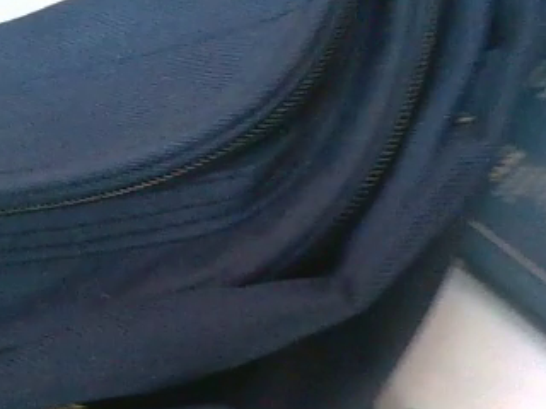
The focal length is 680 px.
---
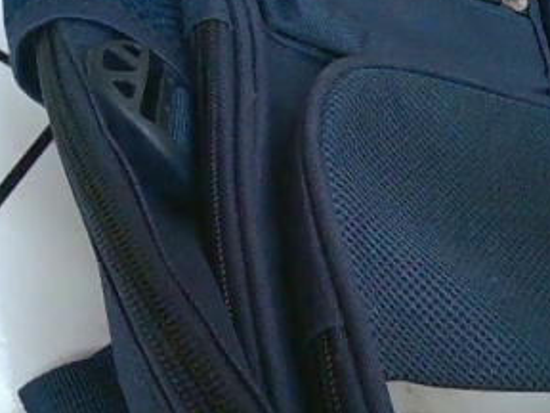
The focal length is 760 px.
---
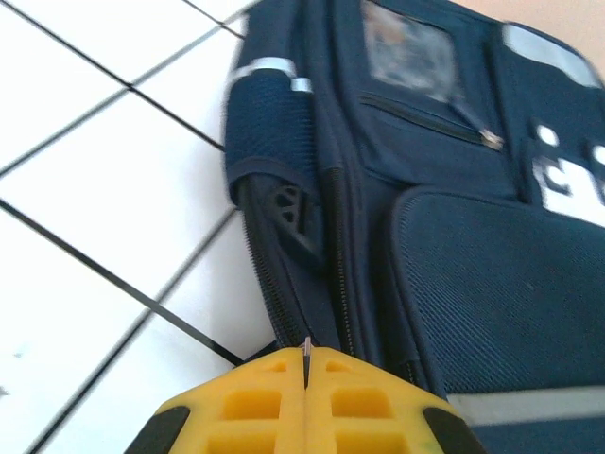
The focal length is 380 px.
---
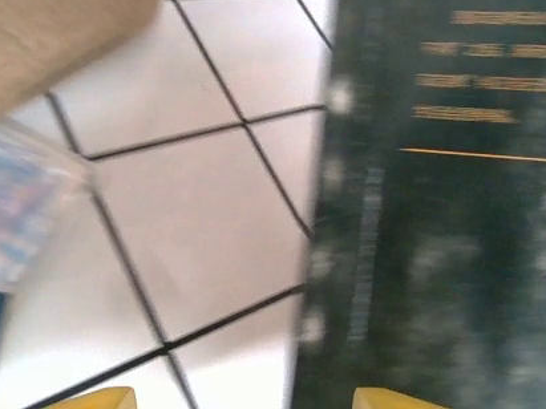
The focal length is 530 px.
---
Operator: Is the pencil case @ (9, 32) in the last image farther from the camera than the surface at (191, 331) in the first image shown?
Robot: Yes.
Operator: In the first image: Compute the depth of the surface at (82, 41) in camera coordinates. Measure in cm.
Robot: About 15.7 centimetres.
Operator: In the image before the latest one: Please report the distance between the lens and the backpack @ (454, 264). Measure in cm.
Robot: About 16.3 centimetres.
